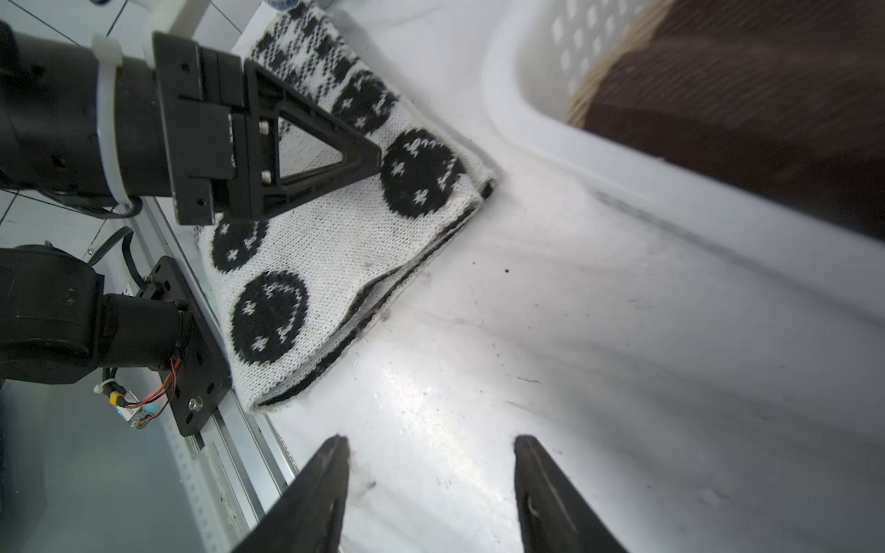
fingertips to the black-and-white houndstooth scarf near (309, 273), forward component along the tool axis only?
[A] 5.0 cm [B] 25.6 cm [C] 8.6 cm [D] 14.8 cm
[D]
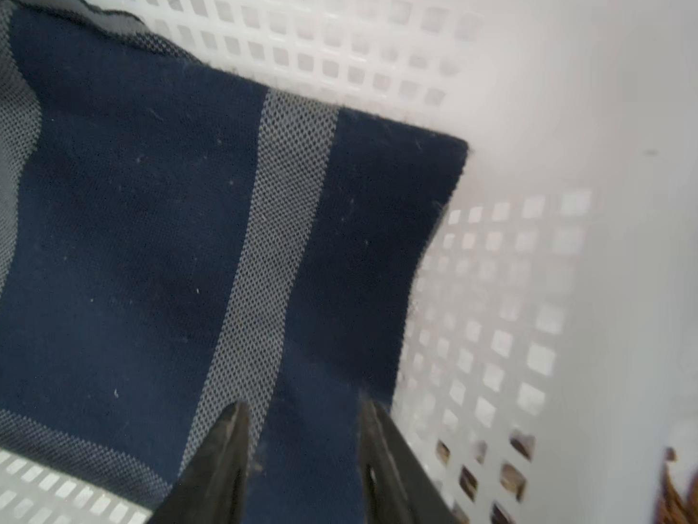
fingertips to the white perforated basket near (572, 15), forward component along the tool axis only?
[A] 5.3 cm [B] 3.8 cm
[B]
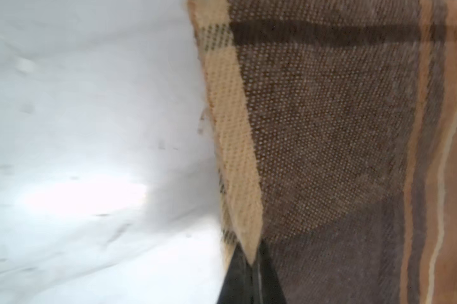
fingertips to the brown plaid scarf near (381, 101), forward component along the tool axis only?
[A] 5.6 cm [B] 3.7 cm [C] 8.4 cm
[B]
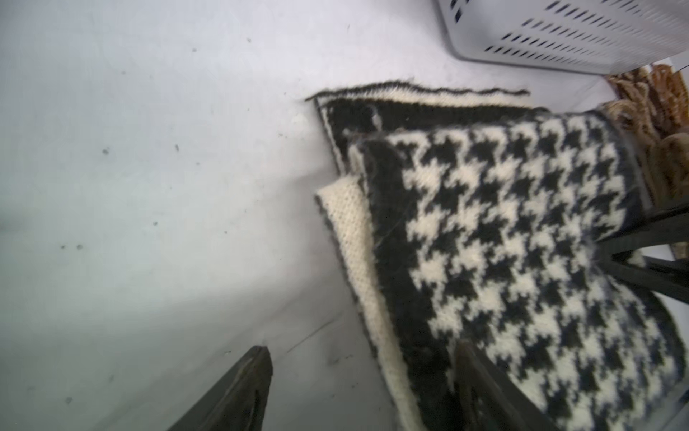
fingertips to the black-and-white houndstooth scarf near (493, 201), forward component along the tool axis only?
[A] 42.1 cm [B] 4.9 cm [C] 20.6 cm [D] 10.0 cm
[B]
